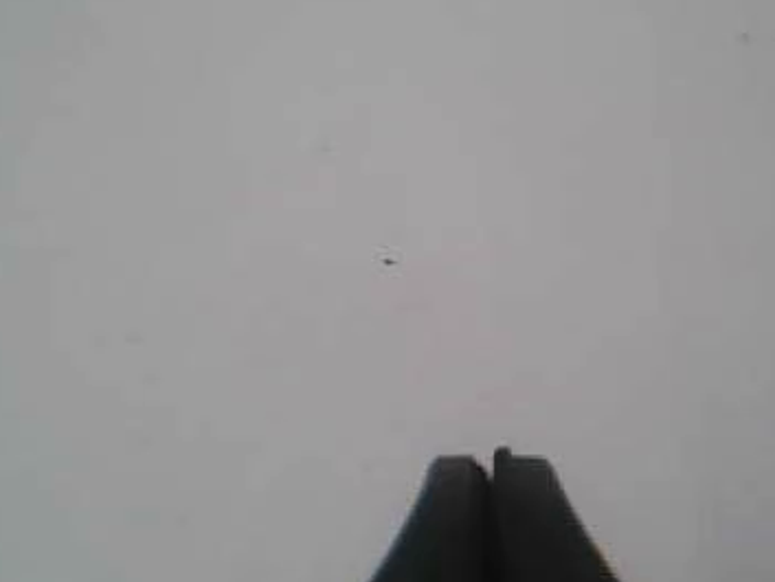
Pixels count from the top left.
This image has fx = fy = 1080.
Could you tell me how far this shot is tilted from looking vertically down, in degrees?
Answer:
41
